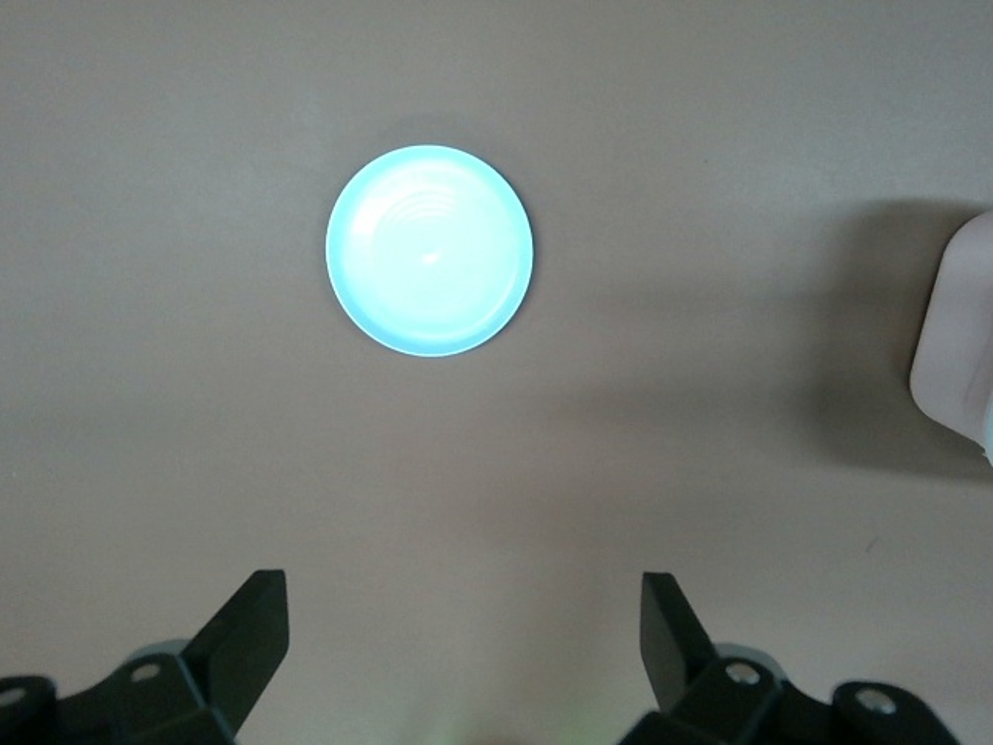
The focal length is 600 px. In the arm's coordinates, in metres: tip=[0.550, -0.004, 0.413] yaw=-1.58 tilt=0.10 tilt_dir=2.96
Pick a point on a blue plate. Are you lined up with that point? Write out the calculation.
Blue plate: pixel (429, 232)
Where the gripper would land: (498, 361)
Gap right in the image ≈ -0.061 m
Gap up in the image ≈ 0.121 m
Image right, in the arm's axes = (cos(yaw), sin(yaw)) = (cos(-1.58), sin(-1.58)) = (-0.009, -1.000)
Image up, in the arm's axes = (-sin(yaw), cos(yaw)) = (1.000, -0.009)
Move = gap right * image right + gap up * image up = -0.061 * (-0.009, -1.000) + 0.121 * (1.000, -0.009) = (0.122, 0.060) m
Target = tip + move = (0.550, -0.004) + (0.122, 0.060) = (0.672, 0.056) m
Length of the move = sqrt(0.122^2 + 0.060^2) = 0.136 m
Lined up (within 0.02 m)? 0.136 >= 0.02, so no
